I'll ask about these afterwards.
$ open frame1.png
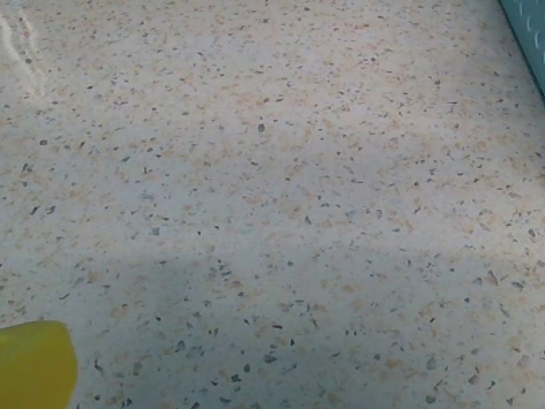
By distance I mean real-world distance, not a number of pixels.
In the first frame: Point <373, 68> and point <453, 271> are 0.124 metres apart.
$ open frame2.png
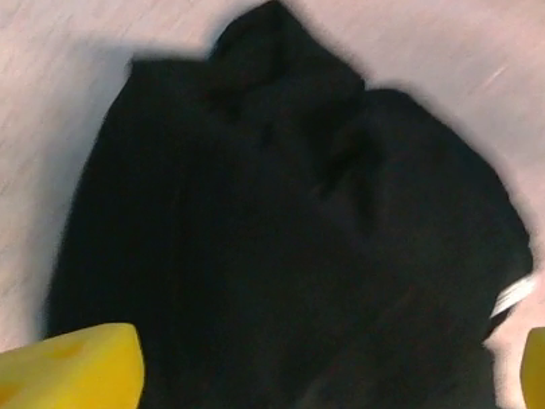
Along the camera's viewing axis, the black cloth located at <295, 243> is 0.195 metres out.
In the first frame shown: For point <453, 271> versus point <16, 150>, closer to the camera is point <453, 271>.
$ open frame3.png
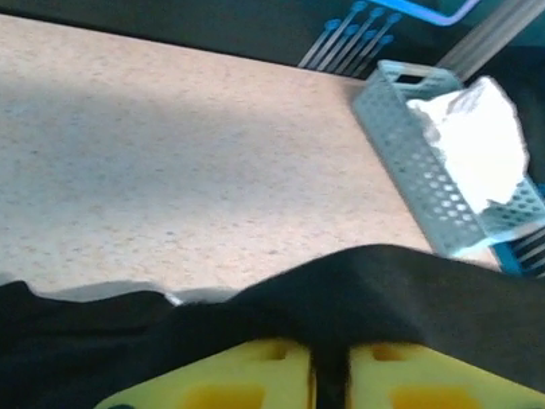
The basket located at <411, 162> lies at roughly 0.692 metres from the camera.
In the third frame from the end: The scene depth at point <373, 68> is 0.269 metres.
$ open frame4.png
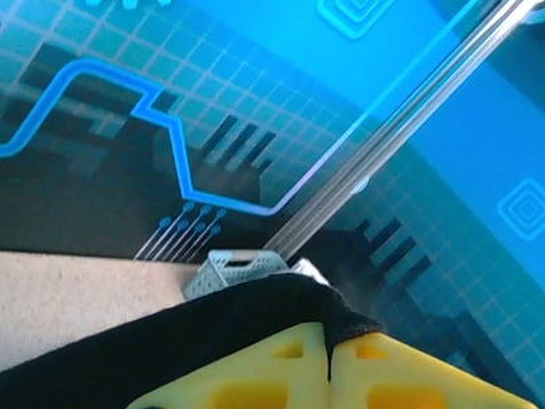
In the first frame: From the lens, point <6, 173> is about 0.235 metres away.
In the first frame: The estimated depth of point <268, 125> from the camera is 0.246 metres.
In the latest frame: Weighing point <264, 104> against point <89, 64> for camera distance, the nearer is point <89, 64>.
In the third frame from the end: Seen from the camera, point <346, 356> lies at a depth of 0.190 metres.
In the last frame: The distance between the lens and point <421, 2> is 0.725 metres.
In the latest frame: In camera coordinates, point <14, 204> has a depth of 0.657 metres.
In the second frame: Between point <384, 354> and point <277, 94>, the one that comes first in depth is point <384, 354>.
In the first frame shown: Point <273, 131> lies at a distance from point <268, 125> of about 0.005 metres.
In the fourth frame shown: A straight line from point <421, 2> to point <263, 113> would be 0.284 metres long.
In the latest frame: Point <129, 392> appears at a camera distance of 0.112 metres.
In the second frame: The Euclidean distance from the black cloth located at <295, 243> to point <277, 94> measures 0.110 metres.
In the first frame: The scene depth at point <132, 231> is 0.212 metres.
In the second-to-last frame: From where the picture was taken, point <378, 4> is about 0.690 metres away.
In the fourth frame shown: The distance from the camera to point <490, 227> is 0.804 metres.
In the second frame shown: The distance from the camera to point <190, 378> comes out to 0.201 metres.
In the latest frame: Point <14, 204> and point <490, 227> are 0.669 metres apart.
